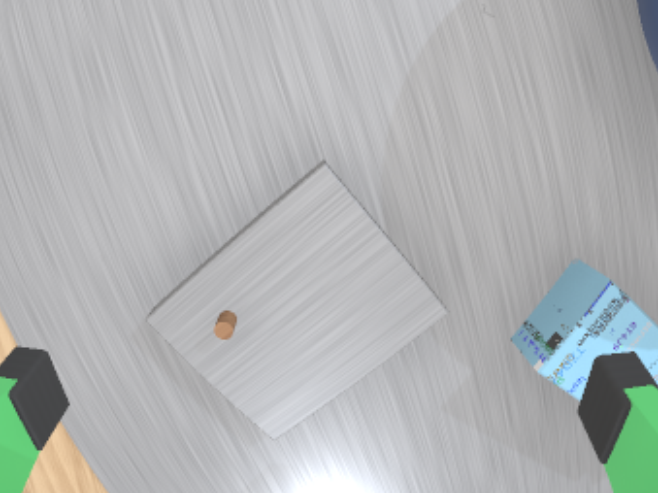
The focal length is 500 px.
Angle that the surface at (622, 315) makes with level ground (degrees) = 0
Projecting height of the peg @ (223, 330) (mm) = 8
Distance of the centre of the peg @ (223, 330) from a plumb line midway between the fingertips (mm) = 25
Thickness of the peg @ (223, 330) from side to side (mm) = 6
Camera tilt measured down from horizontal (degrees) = 74
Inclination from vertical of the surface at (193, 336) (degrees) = 90
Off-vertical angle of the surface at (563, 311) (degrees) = 0
